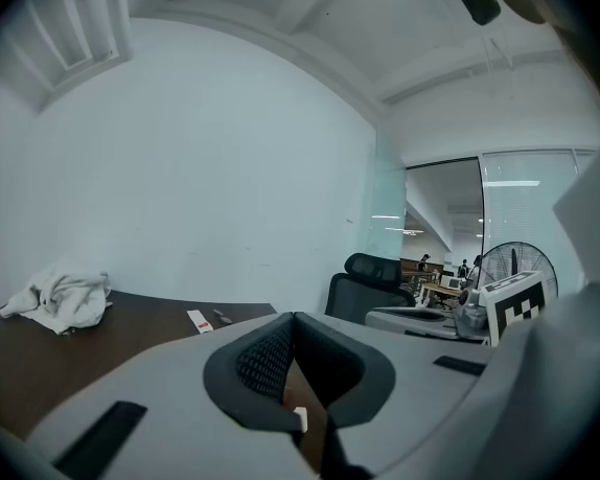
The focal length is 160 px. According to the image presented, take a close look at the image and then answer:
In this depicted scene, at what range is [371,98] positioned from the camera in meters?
1.88

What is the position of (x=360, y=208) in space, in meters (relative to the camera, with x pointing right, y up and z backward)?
(0.564, 0.293, -1.423)

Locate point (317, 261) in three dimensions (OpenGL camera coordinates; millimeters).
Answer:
(130, -166, -1180)

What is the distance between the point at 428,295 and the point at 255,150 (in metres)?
5.15

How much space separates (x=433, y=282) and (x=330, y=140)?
5.02 meters

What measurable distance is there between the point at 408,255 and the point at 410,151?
3.92 metres

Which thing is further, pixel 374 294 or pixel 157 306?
pixel 374 294

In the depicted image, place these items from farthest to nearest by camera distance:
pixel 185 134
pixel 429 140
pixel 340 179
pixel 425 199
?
pixel 425 199, pixel 429 140, pixel 340 179, pixel 185 134

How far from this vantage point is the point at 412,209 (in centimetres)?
277.4

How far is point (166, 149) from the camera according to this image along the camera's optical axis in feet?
1.97

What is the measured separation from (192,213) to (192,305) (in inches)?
18.81

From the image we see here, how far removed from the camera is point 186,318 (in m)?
0.57

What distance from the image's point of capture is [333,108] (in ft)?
3.91

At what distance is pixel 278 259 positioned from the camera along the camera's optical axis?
100.0cm

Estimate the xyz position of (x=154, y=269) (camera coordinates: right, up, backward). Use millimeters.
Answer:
(-736, -152, -619)

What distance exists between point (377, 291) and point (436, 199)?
3987 millimetres

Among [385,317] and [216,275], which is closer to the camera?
[385,317]

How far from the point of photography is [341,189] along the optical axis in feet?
4.17

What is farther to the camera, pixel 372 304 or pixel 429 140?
pixel 429 140

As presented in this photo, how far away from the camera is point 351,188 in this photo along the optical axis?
1346mm

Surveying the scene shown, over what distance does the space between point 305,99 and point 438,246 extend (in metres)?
5.38

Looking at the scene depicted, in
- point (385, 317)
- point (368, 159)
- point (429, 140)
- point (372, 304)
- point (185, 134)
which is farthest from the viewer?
point (429, 140)

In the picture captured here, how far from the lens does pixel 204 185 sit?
0.73 meters
